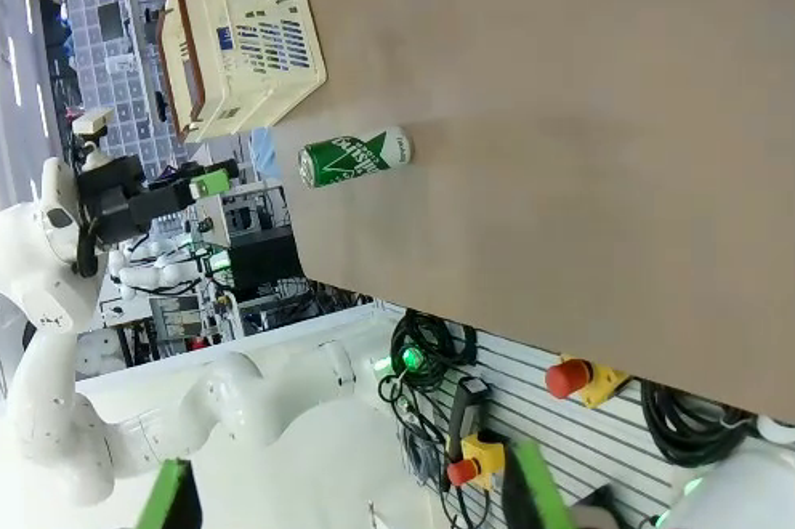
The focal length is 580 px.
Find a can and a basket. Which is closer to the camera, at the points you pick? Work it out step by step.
Can: pixel (329, 162), depth ≈ 64.5 cm
Basket: pixel (239, 47), depth ≈ 80.5 cm
Compare the depths: 64.5 < 80.5
Closer to the camera: can
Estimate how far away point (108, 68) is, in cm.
576.5
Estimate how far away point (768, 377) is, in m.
0.278
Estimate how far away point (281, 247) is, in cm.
304.7
